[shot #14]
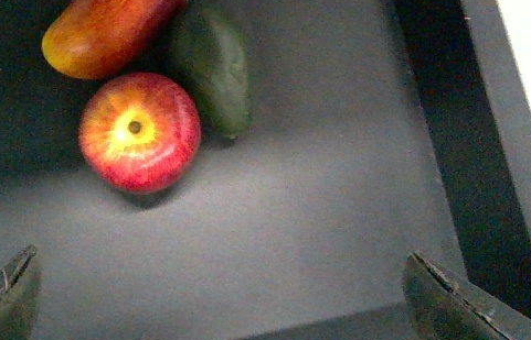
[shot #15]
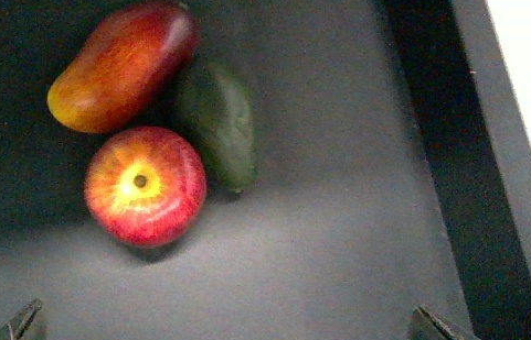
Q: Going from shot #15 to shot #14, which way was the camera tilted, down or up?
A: down
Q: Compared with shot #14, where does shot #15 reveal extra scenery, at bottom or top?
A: top
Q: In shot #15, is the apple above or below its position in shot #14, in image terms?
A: below
